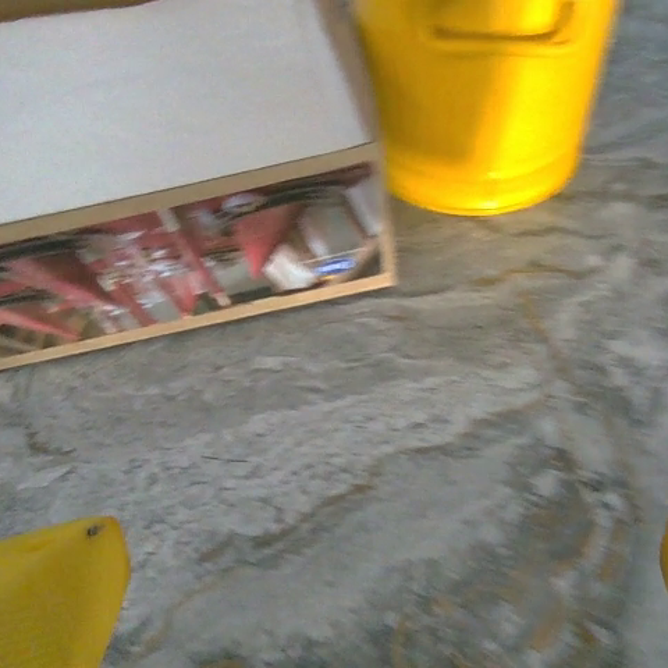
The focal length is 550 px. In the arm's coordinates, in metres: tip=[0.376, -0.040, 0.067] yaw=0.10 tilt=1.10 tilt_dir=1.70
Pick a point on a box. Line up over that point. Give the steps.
Box: at (162, 167)
Where the gripper would land: (405, 603)
Offset right in the picture: about -0.079 m
Offset up in the picture: about 0.133 m
Picture right, in the arm's axes = (cos(yaw), sin(yaw)) = (cos(0.10), sin(0.10)) = (0.995, 0.100)
Picture up, in the arm's axes = (-sin(yaw), cos(yaw)) = (-0.100, 0.995)
Move = offset right * picture right + offset up * picture up = -0.079 * (0.995, 0.100) + 0.133 * (-0.100, 0.995) = (-0.092, 0.124) m
Goal = tip + move = (0.376, -0.040) + (-0.092, 0.124) = (0.284, 0.084) m
Length of the move = sqrt((-0.092)^2 + 0.124^2) = 0.154 m
Lined up already (within 0.02 m)? 0.154 >= 0.02, so no
